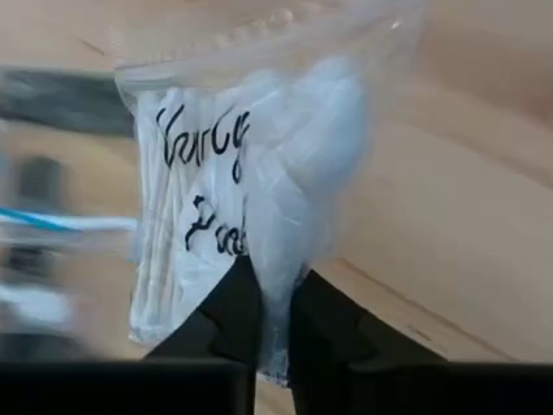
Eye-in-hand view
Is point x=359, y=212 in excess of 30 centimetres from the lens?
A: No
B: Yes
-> A: No
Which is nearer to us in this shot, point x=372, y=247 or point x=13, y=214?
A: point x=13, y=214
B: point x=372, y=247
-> B: point x=372, y=247
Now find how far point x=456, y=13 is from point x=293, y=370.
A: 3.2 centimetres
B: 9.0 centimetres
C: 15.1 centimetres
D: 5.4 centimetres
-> C: 15.1 centimetres
